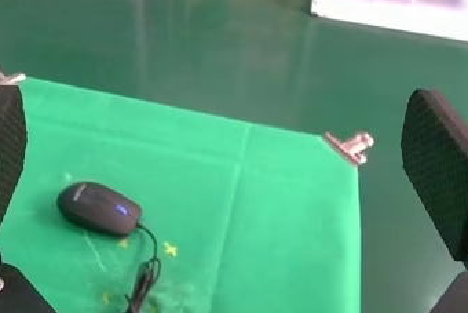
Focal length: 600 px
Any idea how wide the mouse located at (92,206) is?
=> 5.1 centimetres.
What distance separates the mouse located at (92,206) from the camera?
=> 70.4 centimetres.
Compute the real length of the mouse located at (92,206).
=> 9.7 centimetres.
